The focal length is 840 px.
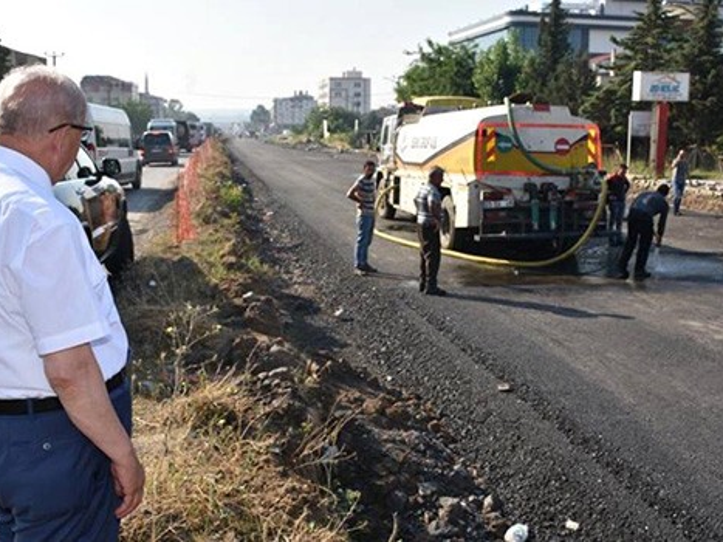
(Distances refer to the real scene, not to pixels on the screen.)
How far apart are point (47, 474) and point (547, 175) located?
1250cm

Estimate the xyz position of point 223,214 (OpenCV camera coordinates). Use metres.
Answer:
(-2.82, -1.16, 17.37)

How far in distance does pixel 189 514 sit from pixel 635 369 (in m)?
5.04

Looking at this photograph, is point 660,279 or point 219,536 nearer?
point 219,536

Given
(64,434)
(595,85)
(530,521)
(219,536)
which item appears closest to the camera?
(64,434)

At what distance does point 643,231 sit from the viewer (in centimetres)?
1240

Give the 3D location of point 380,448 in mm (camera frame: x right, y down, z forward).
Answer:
(120, 1137, 5398)

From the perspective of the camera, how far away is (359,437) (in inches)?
216

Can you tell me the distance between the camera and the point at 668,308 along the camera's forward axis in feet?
33.4

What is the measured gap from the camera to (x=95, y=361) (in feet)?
7.62

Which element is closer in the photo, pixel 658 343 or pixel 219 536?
pixel 219 536

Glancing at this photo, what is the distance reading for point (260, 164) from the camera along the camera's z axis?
45.3 m

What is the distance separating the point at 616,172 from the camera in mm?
16569

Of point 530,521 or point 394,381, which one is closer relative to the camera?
point 530,521

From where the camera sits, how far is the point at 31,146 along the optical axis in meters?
2.43

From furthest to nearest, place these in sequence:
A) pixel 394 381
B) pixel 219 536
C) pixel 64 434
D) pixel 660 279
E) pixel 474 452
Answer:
pixel 660 279 → pixel 394 381 → pixel 474 452 → pixel 219 536 → pixel 64 434

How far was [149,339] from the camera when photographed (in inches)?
277

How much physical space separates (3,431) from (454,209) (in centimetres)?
1242

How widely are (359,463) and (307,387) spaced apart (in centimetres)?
119

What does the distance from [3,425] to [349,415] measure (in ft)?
10.6

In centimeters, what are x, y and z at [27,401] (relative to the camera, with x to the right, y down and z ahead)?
(-92, 36, 235)

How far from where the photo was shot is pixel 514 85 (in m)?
55.9

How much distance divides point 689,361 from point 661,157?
2539 cm
